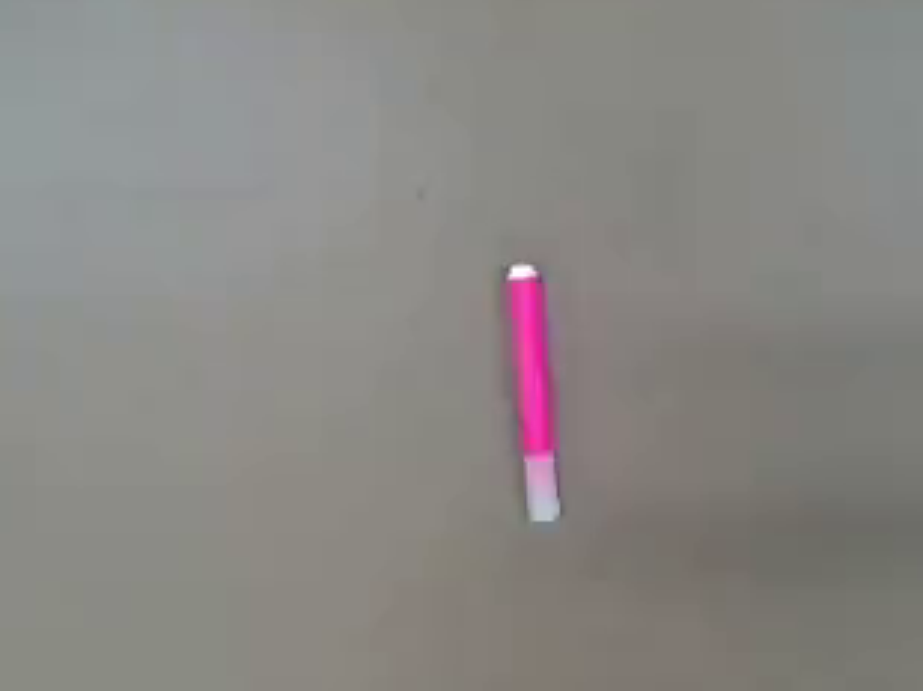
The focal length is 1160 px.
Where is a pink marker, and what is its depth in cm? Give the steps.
Position in the image: (528, 287)
Opposite edges: (524, 265), (542, 521)
Size in the image = √((542 − 524)² + (521 − 265)²) = 257 px
Real size ≈ 13.3 cm
Depth = focal length × real size / size in the image = 1160 × 13.3 / 257 = 60.0 cm
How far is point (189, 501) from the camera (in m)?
0.62
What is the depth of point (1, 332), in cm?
59.9
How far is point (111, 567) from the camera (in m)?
0.62
